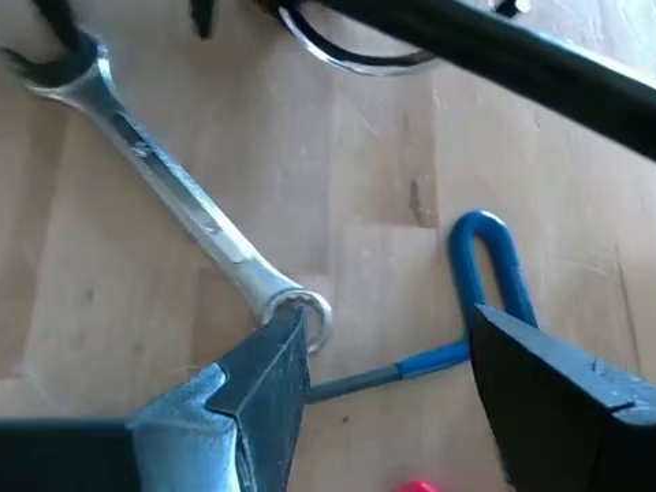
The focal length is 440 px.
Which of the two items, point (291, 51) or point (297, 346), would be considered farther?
point (291, 51)

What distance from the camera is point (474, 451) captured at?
151 millimetres

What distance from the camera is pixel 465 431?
152mm

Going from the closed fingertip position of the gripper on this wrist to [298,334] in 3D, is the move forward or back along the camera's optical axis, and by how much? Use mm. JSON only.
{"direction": "back", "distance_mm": 18}

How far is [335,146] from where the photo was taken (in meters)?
0.167

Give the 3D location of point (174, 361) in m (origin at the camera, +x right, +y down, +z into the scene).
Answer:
(-0.046, 0.035, 0.136)

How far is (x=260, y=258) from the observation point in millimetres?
149

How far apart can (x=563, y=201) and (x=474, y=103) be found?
58mm

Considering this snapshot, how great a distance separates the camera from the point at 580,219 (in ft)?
0.620

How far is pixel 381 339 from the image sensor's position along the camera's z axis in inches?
6.03

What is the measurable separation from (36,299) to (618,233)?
0.225m

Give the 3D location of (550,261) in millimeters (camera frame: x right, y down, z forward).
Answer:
(93, 7, 179)

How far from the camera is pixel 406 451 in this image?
0.146 m

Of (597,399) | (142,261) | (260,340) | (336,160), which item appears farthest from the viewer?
(336,160)

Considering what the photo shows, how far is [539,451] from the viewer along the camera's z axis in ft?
0.237

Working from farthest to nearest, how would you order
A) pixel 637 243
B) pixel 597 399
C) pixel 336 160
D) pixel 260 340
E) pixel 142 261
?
pixel 637 243 → pixel 336 160 → pixel 142 261 → pixel 260 340 → pixel 597 399

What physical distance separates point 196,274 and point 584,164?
0.175 meters

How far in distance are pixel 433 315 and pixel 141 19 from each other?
0.491 feet

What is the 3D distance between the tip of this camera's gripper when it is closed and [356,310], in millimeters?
46

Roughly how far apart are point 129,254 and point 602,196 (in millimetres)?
197

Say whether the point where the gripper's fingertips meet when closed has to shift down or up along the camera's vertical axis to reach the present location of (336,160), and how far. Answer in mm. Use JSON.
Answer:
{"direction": "up", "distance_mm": 51}

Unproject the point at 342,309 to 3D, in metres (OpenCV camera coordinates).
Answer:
(0.005, 0.022, 0.152)

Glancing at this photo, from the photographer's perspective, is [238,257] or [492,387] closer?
[492,387]

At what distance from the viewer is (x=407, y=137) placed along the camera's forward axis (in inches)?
6.94

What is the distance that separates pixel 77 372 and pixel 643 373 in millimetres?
211

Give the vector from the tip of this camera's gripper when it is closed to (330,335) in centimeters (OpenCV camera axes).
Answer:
(-1.6, 1.1, 4.1)

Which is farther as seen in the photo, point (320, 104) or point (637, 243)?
point (637, 243)
